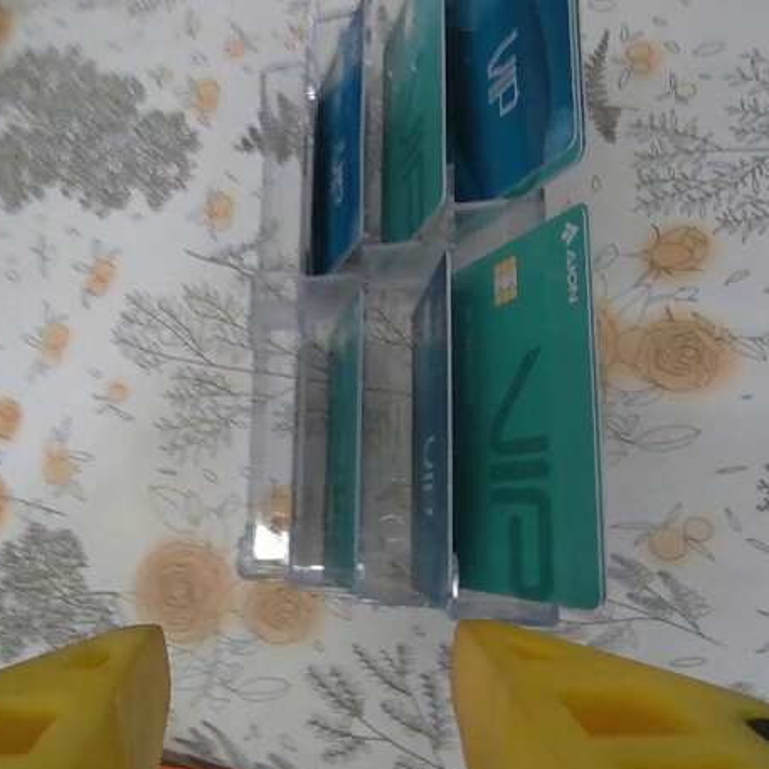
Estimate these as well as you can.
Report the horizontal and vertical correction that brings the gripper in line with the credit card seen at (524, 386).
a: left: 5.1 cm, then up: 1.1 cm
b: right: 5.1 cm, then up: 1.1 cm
b: right: 5.1 cm, then up: 1.1 cm
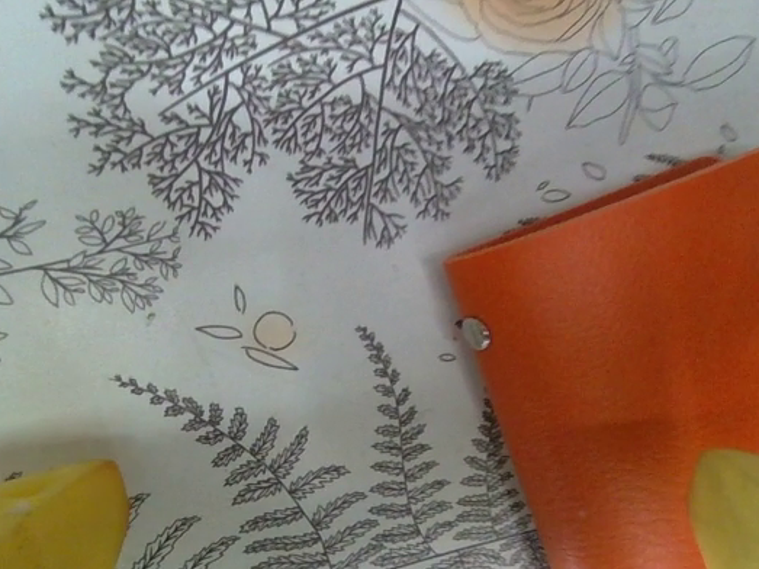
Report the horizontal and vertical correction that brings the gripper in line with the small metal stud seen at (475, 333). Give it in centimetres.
Right: 1.3 cm, then up: 1.7 cm.
